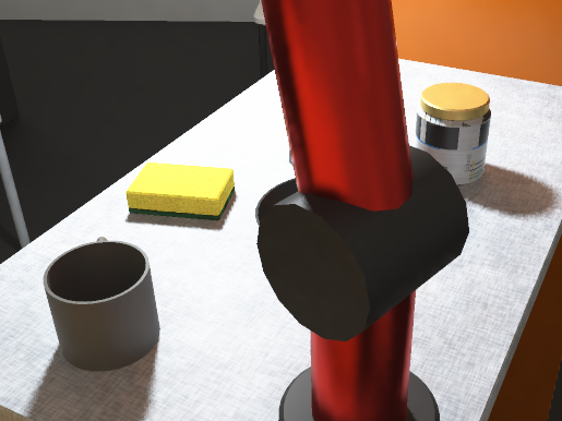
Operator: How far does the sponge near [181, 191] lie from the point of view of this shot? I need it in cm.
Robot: 86.0
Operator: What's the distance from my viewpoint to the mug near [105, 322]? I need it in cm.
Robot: 63.7
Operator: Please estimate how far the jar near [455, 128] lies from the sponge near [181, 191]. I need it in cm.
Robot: 32.6
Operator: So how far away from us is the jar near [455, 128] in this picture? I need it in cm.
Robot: 85.4
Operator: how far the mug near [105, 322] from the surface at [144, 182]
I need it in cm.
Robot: 27.4
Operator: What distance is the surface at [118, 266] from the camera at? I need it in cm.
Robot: 71.2
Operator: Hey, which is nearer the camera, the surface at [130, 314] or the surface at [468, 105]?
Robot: surface at [130, 314]
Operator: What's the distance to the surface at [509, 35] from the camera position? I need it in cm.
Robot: 114.1
